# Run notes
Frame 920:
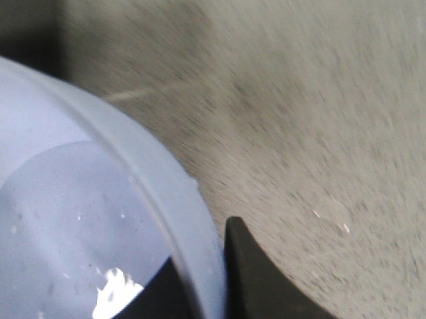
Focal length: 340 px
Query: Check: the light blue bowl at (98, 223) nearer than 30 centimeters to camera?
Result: yes
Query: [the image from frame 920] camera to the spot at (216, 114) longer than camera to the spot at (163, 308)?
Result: yes
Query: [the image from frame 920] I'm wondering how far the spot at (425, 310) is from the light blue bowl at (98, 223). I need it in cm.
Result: 22.2
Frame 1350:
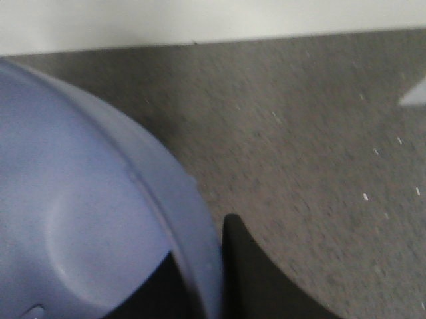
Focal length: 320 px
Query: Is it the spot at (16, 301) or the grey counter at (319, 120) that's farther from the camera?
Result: grey counter at (319, 120)
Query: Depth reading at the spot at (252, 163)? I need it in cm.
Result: 37.6
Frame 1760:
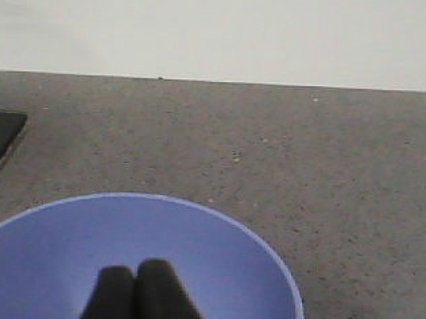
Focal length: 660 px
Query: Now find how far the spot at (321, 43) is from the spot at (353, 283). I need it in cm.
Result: 29.8
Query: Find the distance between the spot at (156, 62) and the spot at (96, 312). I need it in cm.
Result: 56.3
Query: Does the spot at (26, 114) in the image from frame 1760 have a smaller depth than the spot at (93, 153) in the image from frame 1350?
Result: no
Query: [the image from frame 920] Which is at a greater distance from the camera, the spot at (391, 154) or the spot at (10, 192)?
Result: spot at (391, 154)
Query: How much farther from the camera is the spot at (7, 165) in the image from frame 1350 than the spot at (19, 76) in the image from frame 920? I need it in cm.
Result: 2.4
